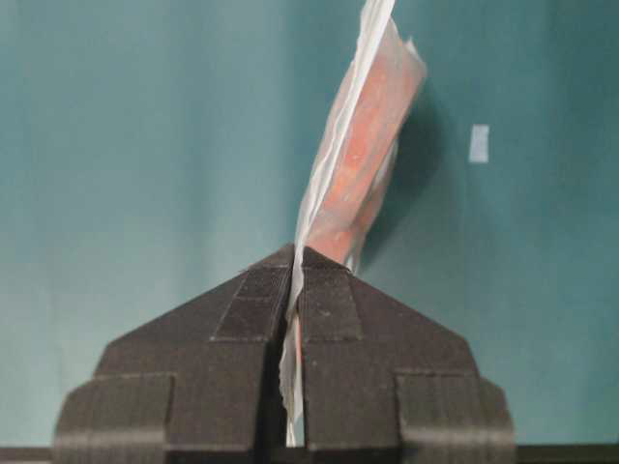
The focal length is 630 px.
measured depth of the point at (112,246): 0.359 meters
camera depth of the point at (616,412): 0.335 meters
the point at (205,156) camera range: 0.336 meters
